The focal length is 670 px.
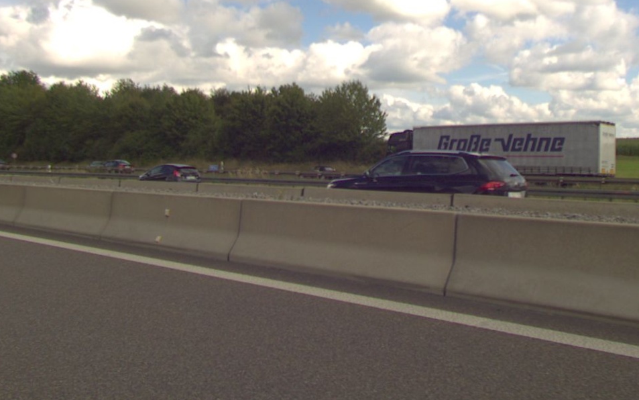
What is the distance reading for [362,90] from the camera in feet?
205

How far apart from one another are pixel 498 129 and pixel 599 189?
110 feet

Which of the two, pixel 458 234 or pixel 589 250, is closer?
pixel 589 250

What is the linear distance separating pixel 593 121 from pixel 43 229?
33.9 metres

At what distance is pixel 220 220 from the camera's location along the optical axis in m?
9.65

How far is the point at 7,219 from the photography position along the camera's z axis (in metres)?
14.3

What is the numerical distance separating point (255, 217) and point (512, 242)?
3.82 m

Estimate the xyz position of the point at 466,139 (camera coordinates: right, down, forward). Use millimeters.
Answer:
(10015, -3959, 44823)

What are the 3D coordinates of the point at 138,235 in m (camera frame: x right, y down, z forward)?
(-2.88, 0.53, 10.93)

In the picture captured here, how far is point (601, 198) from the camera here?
10.8m

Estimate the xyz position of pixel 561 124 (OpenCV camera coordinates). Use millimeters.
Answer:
(14841, -4504, 40115)

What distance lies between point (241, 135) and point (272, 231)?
66442 millimetres

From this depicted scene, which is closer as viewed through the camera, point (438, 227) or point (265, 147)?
point (438, 227)

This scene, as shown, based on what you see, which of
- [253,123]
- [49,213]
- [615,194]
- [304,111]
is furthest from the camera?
[253,123]

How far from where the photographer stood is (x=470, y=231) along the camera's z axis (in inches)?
269

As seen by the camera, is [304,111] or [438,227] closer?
[438,227]

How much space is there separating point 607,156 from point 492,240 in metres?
35.2

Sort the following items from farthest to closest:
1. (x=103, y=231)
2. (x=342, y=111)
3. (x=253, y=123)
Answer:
1. (x=253, y=123)
2. (x=342, y=111)
3. (x=103, y=231)

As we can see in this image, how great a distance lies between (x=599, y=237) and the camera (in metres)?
5.90

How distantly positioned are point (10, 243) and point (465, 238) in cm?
819

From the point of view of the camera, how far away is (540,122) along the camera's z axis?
134ft

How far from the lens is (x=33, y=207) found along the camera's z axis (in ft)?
45.5

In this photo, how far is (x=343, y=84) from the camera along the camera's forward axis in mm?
64649
